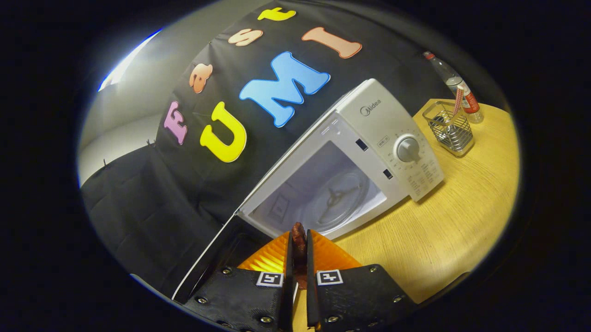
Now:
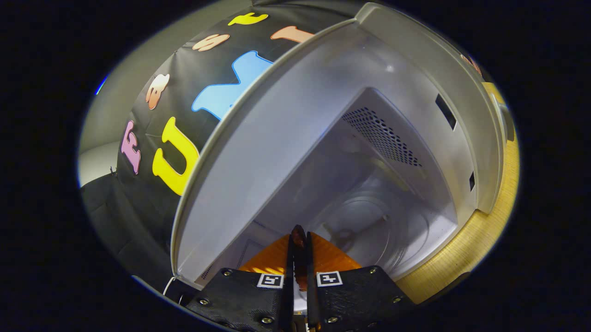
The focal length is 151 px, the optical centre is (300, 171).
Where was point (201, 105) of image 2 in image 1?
[247, 95]
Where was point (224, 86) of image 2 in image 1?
[266, 82]
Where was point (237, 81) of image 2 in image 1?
[276, 78]
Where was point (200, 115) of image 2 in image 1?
[247, 103]
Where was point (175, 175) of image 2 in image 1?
[222, 146]
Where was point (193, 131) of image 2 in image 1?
[241, 114]
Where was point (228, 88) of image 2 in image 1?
[269, 84]
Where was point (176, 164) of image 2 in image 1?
[224, 138]
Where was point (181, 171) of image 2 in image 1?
[228, 143]
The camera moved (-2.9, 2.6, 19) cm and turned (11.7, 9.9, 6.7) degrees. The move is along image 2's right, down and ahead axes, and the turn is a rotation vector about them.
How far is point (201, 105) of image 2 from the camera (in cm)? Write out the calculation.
Match in image 1: (247, 95)
Lens distortion: too large to triangulate
Estimated depth ~ 40.9 cm
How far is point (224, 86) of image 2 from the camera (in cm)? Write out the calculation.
Match in image 1: (266, 82)
Lens distortion: too large to triangulate
Estimated depth ~ 39.5 cm
